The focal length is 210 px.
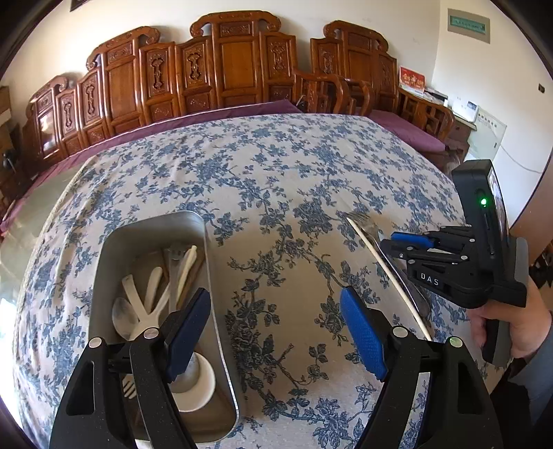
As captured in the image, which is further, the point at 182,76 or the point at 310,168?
the point at 182,76

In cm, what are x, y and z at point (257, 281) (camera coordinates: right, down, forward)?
(-1.9, 4.8, 21.8)

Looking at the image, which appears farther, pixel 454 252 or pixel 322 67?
pixel 322 67

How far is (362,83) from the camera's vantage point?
2.173ft

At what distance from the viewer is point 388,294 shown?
0.678 feet

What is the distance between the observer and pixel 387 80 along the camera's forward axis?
3.558 ft

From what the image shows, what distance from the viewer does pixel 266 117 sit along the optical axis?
568 mm

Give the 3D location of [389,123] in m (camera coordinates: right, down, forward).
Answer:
(0.621, -0.613, 0.925)

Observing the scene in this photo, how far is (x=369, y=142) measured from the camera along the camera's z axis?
0.48 m

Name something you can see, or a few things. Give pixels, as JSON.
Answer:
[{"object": "tray", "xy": [207, 276]}]

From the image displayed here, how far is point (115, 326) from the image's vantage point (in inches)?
5.95

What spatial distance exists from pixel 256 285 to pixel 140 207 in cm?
23.5

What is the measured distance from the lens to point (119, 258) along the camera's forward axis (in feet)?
0.64

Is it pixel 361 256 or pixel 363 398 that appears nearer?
pixel 363 398

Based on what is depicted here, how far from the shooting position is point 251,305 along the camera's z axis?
7.87 inches

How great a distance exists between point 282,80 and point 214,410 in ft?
4.54

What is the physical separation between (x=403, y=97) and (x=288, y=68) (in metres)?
0.86

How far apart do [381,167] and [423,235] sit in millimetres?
240
